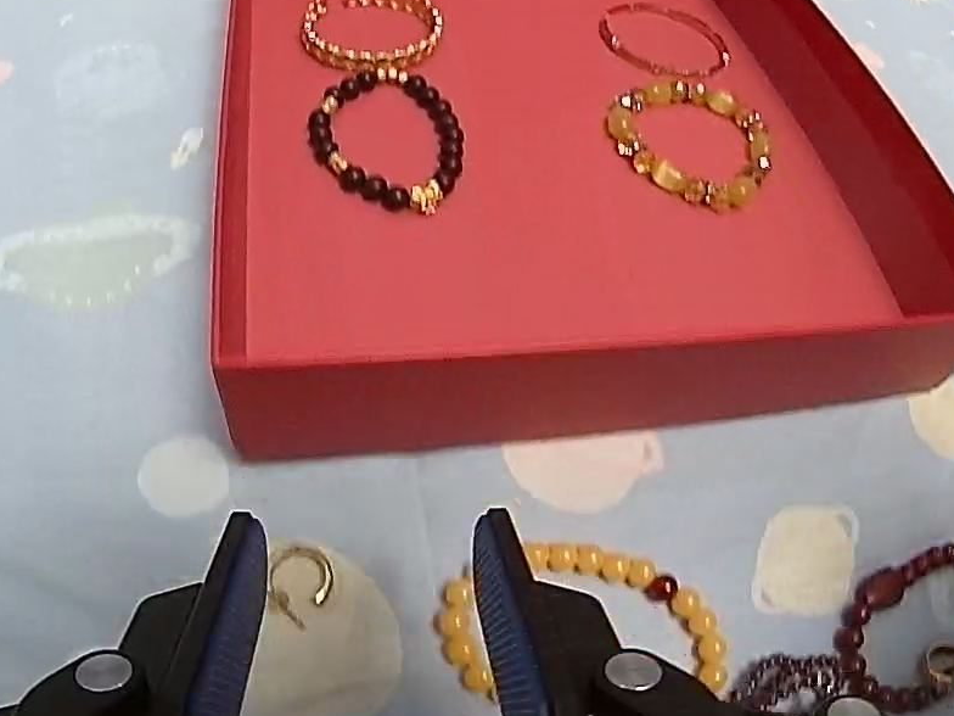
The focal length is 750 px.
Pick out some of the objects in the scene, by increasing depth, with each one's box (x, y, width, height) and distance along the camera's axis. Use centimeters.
- gold bracelet: [434, 543, 295, 156]; 17.2 cm
- black bead bracelet: [308, 66, 156, 150]; 23.9 cm
- gold bracelet: [604, 79, 167, 130]; 26.5 cm

